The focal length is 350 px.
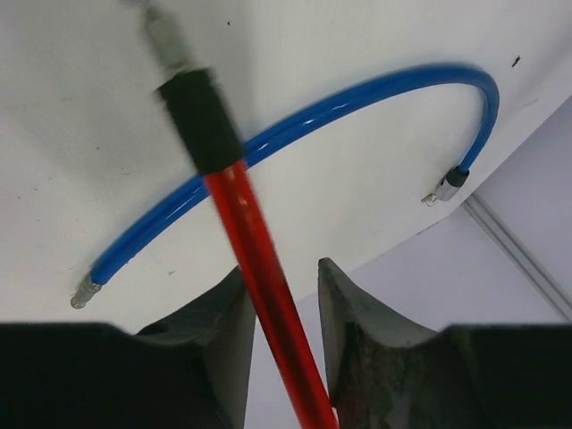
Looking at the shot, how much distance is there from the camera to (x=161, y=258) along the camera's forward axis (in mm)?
255

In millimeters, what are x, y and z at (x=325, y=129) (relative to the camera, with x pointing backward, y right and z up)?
(-224, 23, 57)

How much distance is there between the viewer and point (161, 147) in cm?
16.4

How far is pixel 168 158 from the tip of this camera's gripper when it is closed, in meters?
0.079

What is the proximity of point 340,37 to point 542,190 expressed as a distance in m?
0.673

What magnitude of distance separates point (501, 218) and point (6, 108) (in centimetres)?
86.6

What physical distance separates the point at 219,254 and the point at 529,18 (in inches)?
11.51

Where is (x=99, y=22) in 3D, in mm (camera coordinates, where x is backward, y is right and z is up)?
(-107, -58, 60)

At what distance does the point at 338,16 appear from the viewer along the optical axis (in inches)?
6.02

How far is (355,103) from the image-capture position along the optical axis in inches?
7.85

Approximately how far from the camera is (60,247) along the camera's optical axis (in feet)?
0.603

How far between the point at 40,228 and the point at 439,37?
0.239 metres

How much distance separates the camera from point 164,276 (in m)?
0.283

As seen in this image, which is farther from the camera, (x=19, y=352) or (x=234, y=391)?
(x=234, y=391)

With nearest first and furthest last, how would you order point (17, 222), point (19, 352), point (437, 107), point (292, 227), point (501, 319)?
point (19, 352)
point (17, 222)
point (437, 107)
point (292, 227)
point (501, 319)

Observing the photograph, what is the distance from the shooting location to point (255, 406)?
2.036 feet

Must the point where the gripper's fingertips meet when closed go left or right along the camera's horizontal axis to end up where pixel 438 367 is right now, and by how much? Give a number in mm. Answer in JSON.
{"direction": "right", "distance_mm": 17}

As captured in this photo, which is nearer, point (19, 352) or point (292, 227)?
point (19, 352)

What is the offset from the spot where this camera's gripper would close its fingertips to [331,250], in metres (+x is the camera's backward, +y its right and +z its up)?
(-0.354, 0.061, -0.028)

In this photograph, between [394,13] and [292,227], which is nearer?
[394,13]

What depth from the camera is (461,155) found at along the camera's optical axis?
44.5 centimetres

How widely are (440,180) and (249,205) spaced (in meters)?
0.454

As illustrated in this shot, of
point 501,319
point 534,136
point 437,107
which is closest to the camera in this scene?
point 437,107

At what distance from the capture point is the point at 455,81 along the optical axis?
242mm

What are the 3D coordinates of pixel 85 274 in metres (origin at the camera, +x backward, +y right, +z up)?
(-0.219, -0.129, -0.035)

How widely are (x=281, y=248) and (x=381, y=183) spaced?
0.416 feet

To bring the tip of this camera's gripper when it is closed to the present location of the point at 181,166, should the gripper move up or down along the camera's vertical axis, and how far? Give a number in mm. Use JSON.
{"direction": "up", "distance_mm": 46}
